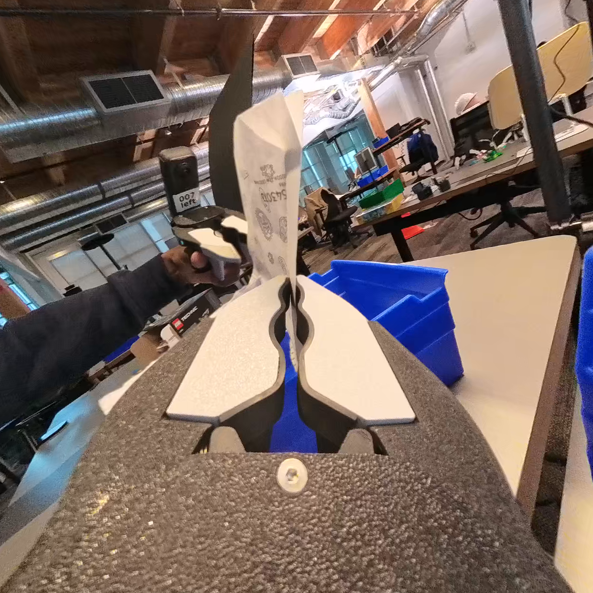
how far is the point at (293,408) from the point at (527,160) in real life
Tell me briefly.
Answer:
The distance is about 152.2 cm.
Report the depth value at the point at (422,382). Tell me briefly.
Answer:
It's about 7.4 cm away.
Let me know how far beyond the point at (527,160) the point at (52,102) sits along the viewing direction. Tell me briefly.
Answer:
Close to 110.4 cm.
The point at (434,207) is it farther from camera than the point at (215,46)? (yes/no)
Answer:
no
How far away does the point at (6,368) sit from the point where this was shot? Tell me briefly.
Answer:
It's roughly 34.5 cm from the lens.
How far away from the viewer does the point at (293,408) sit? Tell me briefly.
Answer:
Roughly 18.6 cm from the viewpoint.
